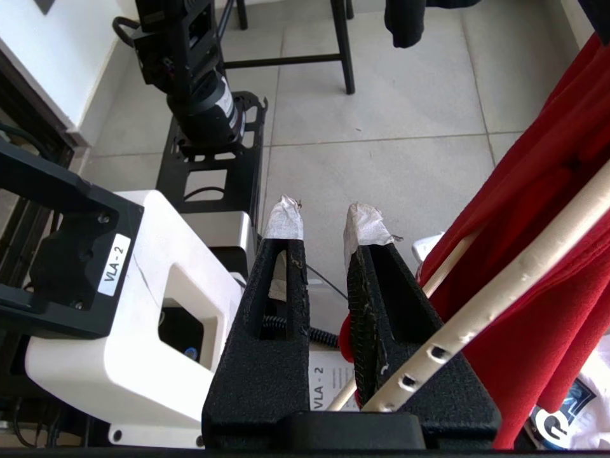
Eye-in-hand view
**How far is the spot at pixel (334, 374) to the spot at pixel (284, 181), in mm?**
628 millimeters

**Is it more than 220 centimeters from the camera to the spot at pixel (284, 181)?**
nope

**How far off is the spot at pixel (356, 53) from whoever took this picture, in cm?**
135.0 centimeters

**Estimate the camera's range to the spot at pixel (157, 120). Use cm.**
134.1 centimeters

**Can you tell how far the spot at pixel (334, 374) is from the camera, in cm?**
62.7 centimeters

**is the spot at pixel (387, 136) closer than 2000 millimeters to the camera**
yep

